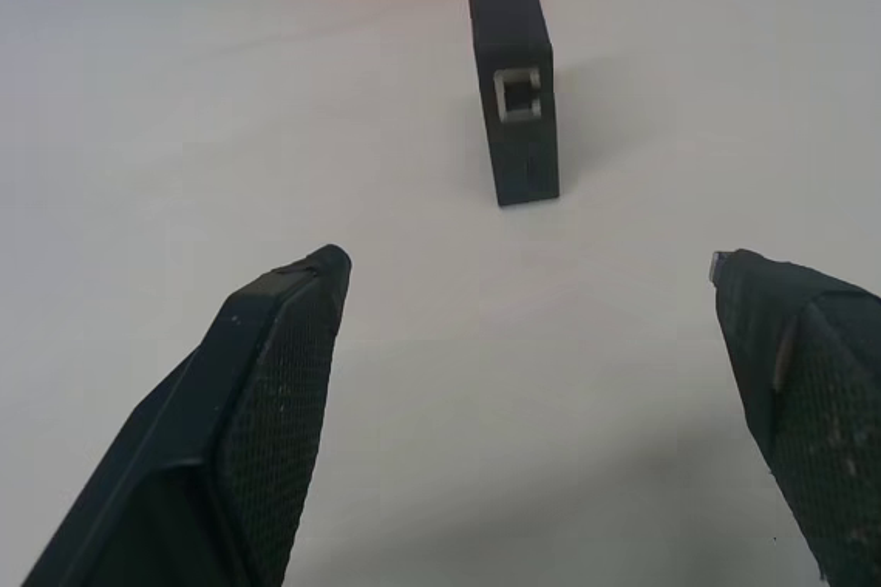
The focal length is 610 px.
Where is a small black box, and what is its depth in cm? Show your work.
Position in the image: (515, 61)
Endpoints: (481, 88), (552, 78)
Apparent size = √((552 - 481)² + (88 - 78)²) = 72 px
Physical size ≈ 1.9 cm
Distance = focal length · physical size / apparent size = 610 · 1.9 / 72 = 16.1 cm
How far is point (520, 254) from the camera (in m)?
0.185
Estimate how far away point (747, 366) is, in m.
0.088
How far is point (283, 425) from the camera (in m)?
0.072
